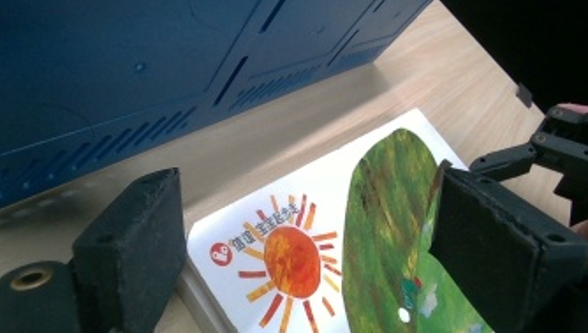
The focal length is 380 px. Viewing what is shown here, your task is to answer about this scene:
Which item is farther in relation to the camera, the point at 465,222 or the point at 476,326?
the point at 476,326

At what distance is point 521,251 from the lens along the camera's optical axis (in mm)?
69

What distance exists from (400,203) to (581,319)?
0.120 meters

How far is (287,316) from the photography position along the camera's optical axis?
11.9 centimetres

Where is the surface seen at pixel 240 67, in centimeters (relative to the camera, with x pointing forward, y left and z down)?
(12.2, 1.7, -3.2)

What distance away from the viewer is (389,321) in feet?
0.464

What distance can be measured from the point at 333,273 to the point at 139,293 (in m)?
0.085

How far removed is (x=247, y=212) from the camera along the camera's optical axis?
0.431ft

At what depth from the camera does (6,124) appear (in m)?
0.070

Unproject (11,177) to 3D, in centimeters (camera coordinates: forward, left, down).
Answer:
(8.6, 6.8, 0.3)

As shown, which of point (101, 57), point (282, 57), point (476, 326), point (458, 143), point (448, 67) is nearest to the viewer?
point (101, 57)

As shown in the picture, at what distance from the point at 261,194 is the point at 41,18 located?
0.094 meters

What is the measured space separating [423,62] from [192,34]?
27.2cm

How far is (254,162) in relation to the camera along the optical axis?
15.4 cm

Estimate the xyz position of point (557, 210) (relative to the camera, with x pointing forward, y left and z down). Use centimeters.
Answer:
(30.8, -20.5, 3.4)

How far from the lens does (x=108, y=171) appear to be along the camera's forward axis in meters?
0.119

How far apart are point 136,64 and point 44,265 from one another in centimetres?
4.5

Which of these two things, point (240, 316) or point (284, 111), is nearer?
point (240, 316)

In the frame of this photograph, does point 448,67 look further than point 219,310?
Yes

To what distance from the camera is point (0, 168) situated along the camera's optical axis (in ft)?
0.265

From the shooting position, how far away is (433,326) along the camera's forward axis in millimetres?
146

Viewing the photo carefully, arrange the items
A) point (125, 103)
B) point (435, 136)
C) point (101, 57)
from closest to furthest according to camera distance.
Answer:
point (101, 57) < point (125, 103) < point (435, 136)

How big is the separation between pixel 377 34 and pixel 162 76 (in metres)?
0.146
